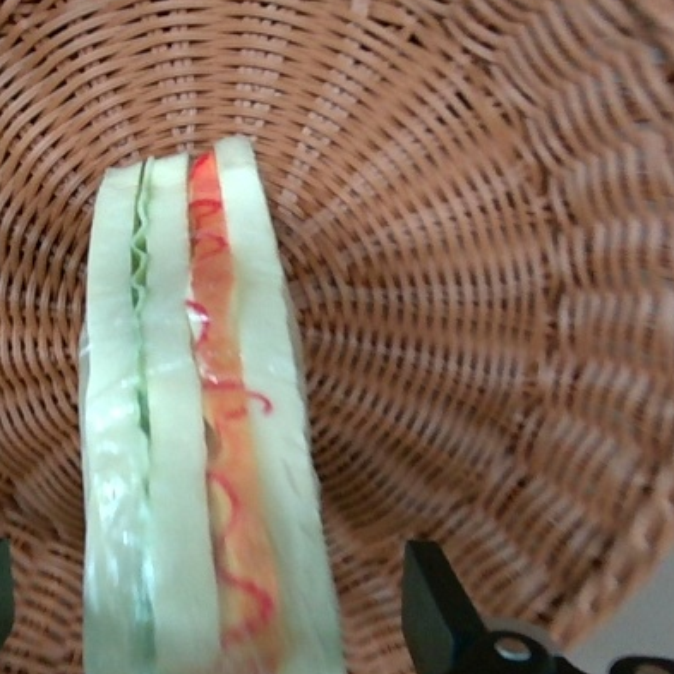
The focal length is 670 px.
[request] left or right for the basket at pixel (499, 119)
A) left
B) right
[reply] B) right
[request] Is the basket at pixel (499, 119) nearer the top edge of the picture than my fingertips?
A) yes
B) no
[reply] A) yes
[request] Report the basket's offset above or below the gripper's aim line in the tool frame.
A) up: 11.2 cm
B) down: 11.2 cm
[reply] A) up: 11.2 cm
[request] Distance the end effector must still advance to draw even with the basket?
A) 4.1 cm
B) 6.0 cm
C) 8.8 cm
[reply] B) 6.0 cm
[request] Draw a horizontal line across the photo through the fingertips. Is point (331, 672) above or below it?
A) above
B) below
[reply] B) below
